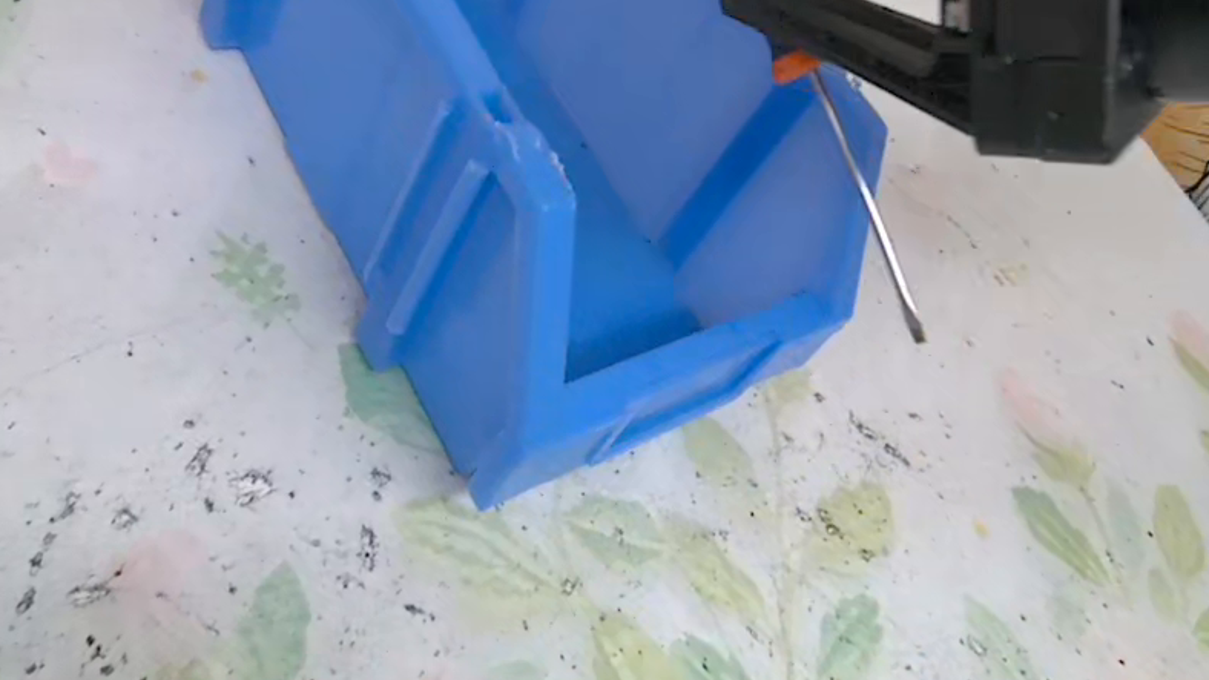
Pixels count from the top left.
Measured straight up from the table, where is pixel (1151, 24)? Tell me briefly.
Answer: Measured up from the table, pixel (1151, 24) is at 222 mm.
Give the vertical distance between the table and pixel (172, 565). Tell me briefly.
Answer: Pixel (172, 565) is 0 mm above the table.
